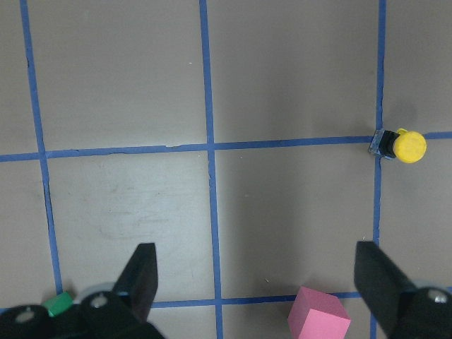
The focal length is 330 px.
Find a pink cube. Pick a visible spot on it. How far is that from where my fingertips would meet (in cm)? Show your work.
Where the fingertips would meet: at (255, 248), depth ≈ 15.9 cm
Pink cube: at (318, 317), depth ≈ 44.6 cm
Forward = object depth − fingertip depth = 44.6 − 15.9 = 28.7 cm
Right of the fingertips ≈ 10.5 cm
Down from the fingertips ≈ 16.3 cm
Total distance = √(forward² + right² + down²) = √(28.7² + 10.5² + 16.3²) = 34.6 cm
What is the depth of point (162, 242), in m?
0.485
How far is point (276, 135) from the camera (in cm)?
46.3
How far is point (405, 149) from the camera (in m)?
0.390
